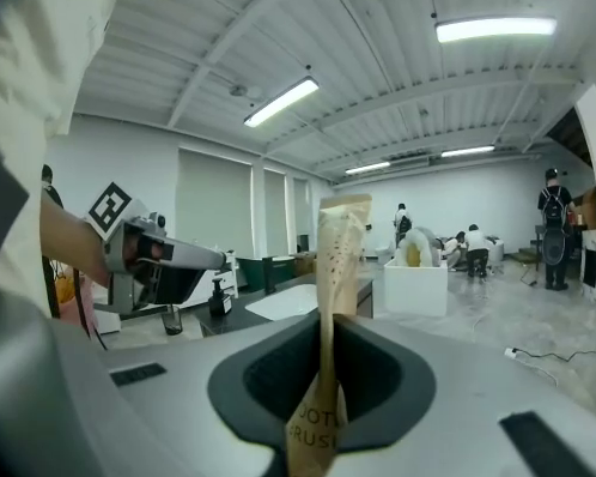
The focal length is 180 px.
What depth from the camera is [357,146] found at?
378.5 cm

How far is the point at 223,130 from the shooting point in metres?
2.915

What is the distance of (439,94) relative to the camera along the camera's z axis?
1.467 meters

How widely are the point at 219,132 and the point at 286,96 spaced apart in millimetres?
1814

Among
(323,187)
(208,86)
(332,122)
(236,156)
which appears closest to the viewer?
(208,86)

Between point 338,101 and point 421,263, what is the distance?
2.663 metres

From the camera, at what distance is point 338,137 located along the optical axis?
11.045ft

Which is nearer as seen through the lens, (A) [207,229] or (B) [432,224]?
(A) [207,229]

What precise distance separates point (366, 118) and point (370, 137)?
770 mm

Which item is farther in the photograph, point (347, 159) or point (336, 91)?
point (347, 159)

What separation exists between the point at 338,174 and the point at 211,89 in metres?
4.027

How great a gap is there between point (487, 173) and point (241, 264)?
6.137m

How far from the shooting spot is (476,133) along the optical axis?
2.215 metres

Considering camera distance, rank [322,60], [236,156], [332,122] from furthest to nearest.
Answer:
1. [236,156]
2. [332,122]
3. [322,60]

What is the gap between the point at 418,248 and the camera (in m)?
2.124

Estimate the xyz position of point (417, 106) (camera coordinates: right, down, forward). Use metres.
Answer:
(1.880, -2.145, 2.051)

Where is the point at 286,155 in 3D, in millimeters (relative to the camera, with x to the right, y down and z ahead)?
(-324, -2071, 4221)

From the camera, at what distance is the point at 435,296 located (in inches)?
65.51

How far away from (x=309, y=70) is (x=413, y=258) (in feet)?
9.353

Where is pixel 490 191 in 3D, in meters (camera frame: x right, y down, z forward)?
(4.784, -1.101, 2.882)

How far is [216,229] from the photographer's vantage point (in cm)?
330.4

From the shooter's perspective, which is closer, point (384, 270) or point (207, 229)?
point (384, 270)

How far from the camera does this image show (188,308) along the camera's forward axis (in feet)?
8.534
